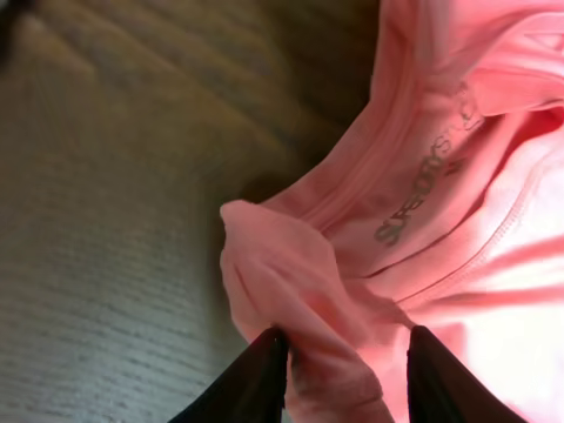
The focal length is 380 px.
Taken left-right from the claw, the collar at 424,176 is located 1.4in to the right.
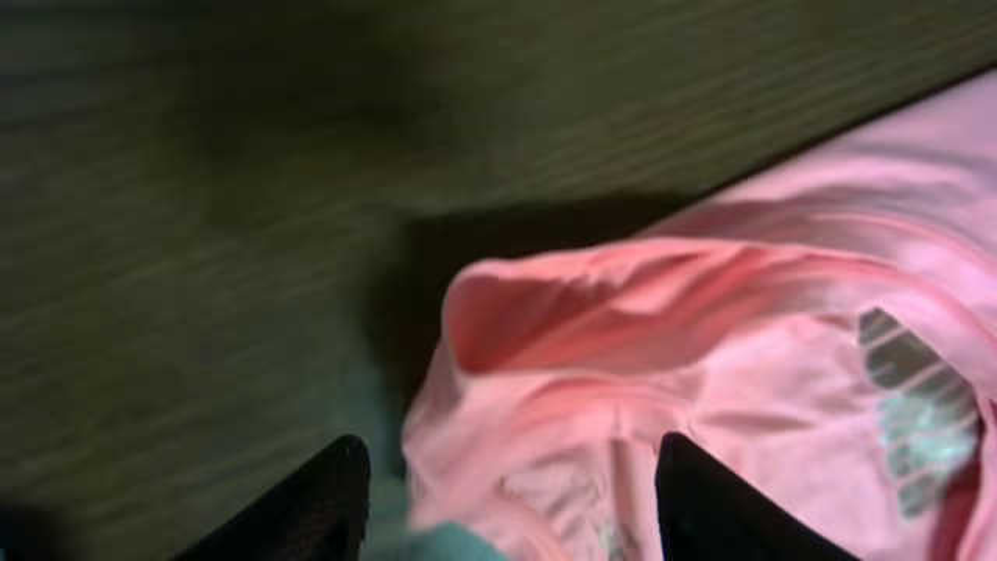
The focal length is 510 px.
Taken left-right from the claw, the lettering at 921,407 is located 7.8in to the right.
